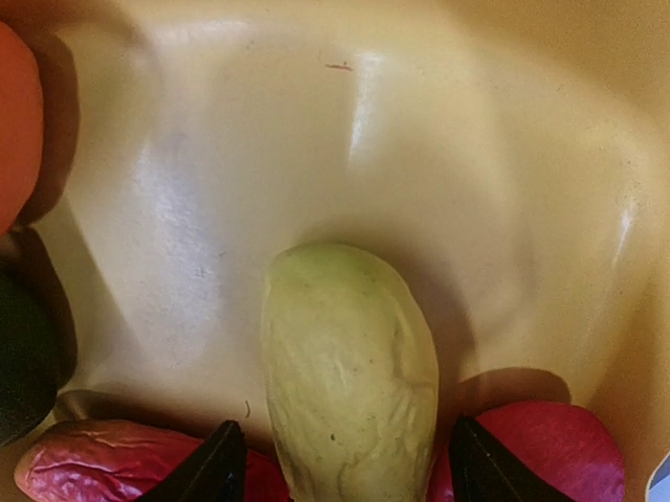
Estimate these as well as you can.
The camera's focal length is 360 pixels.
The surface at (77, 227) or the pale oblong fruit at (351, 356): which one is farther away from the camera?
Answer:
the surface at (77, 227)
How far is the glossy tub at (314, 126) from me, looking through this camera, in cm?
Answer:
about 9.0 cm
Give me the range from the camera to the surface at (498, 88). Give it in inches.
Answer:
about 3.5 in
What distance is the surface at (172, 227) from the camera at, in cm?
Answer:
about 9.7 cm
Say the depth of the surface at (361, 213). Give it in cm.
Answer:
about 9.9 cm
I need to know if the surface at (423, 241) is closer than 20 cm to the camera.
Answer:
yes
